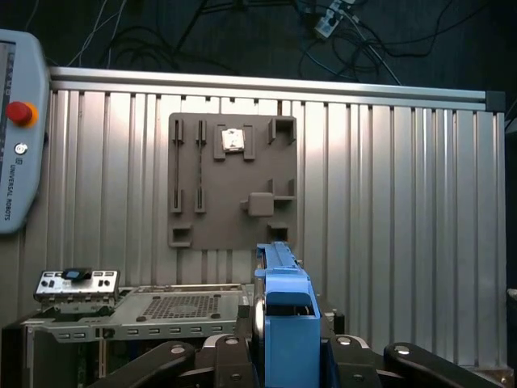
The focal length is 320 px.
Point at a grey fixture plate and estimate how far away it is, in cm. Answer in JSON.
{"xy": [233, 180], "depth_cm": 51.7}
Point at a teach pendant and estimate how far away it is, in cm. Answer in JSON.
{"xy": [16, 130], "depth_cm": 45.9}
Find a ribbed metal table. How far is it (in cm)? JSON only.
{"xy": [388, 210], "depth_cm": 55.4}
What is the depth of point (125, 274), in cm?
50.3
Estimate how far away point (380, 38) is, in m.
1.468
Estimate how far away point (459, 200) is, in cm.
56.9
